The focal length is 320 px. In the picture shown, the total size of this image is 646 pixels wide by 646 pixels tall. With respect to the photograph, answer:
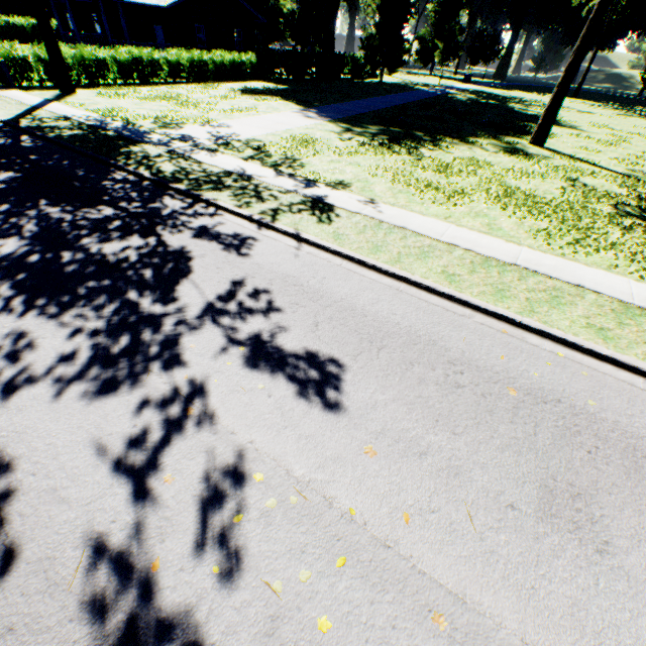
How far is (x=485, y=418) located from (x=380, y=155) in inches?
500

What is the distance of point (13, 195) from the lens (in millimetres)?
8008

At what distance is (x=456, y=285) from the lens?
21.0ft

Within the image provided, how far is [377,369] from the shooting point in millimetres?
4691

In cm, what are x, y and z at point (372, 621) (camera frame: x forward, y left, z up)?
(264, -41, -244)

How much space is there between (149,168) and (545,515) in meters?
12.2

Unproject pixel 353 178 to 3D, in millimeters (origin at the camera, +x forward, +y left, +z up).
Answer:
(11227, -1070, 5034)

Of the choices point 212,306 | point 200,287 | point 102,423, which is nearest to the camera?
point 102,423

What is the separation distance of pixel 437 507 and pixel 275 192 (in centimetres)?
865

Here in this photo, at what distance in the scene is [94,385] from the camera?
4.11 metres

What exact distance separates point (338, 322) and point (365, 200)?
550 centimetres

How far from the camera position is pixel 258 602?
8.78ft

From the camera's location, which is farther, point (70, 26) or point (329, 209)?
point (70, 26)

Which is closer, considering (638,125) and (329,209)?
(329,209)

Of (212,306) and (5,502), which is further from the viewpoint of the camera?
(212,306)

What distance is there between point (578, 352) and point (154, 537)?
6.44 meters

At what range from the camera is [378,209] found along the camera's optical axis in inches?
355

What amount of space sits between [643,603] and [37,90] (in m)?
29.3

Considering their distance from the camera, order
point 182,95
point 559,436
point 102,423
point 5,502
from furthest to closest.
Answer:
1. point 182,95
2. point 559,436
3. point 102,423
4. point 5,502

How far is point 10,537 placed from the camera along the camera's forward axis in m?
2.87

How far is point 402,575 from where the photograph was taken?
289 centimetres

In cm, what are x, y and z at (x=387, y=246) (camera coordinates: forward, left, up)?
(738, -146, 174)

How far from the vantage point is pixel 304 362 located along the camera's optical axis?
15.4ft
